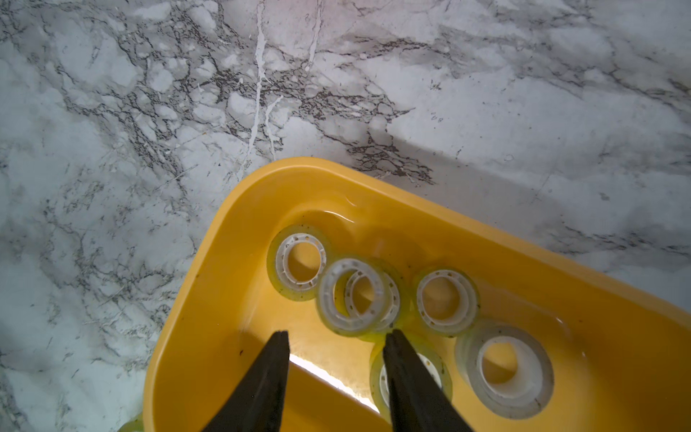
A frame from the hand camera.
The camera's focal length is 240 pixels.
In the picture, is moving to the tape roll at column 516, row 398 from the centre a move away from or towards the right edge?

towards

To blur out the tape roll for privacy, which half of the image can stay sharp, right or left?

left

Would turning the camera right reduce the error in centring the shallow yellow-orange plastic storage tub at column 615, row 336?

yes

